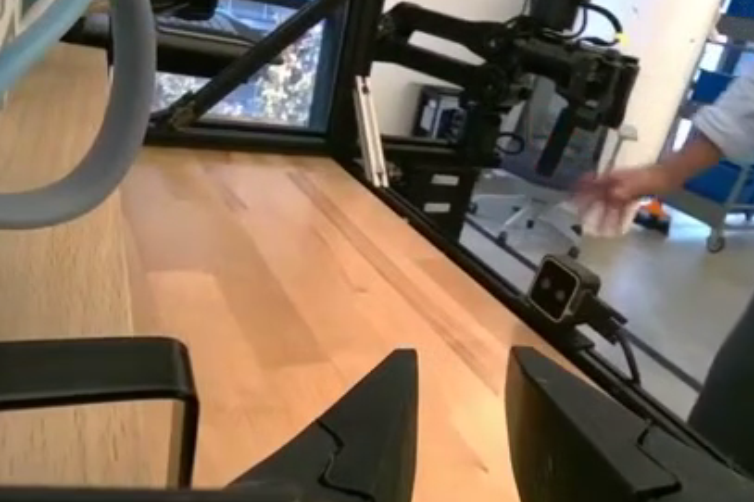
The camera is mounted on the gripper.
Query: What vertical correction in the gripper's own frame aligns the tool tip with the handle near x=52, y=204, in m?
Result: up 0.027 m
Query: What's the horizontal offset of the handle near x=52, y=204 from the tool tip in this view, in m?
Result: left 0.079 m
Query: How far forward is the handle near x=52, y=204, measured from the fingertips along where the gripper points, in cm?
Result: ~1.7 cm
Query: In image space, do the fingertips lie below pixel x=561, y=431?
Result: no
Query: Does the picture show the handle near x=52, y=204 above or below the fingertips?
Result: above
